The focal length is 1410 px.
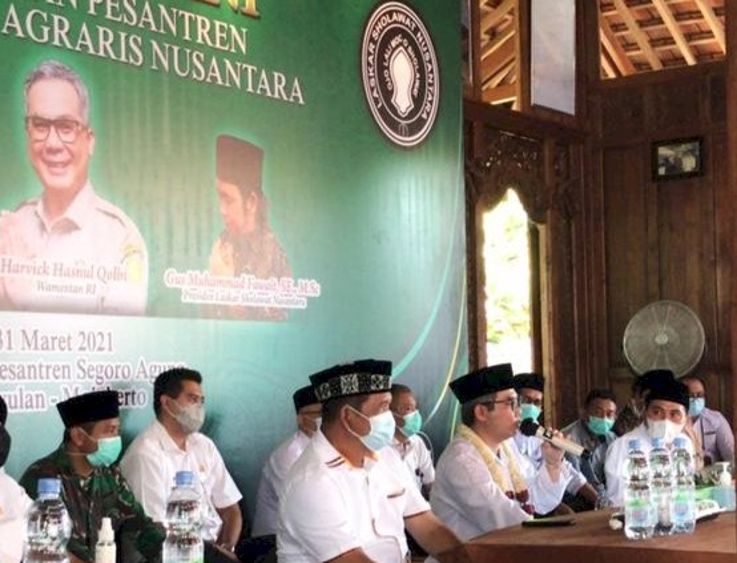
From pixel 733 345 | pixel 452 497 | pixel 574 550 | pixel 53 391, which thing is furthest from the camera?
pixel 53 391

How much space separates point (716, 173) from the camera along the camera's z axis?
1107cm

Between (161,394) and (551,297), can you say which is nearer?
(161,394)

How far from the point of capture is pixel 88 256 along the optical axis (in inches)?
244

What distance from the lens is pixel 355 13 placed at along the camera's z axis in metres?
8.01

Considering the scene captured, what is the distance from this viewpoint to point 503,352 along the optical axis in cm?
1049

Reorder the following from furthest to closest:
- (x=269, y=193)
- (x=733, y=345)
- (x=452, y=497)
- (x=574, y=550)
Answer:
1. (x=269, y=193)
2. (x=452, y=497)
3. (x=574, y=550)
4. (x=733, y=345)

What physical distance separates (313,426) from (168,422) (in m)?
0.94

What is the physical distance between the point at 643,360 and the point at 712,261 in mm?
935

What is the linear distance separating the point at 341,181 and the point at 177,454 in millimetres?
2159

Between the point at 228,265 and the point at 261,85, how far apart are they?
0.98m

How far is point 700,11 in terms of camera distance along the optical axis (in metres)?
11.3

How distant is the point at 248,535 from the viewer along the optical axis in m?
6.94

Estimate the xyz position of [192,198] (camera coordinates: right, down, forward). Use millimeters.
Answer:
(-852, -399, 6789)

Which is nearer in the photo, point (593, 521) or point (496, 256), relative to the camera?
point (593, 521)

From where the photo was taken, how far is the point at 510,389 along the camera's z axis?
5.19 m

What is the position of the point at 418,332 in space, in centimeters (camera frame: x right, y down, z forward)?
(29, 30, 828)

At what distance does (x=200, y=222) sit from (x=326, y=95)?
131cm

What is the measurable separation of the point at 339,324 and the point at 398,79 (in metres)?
1.60

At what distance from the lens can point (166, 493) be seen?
235 inches

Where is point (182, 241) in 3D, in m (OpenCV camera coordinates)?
(-0.89, -0.19, 6.72)

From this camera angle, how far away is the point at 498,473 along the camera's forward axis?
5.21 meters

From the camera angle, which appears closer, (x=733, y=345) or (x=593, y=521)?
(x=733, y=345)
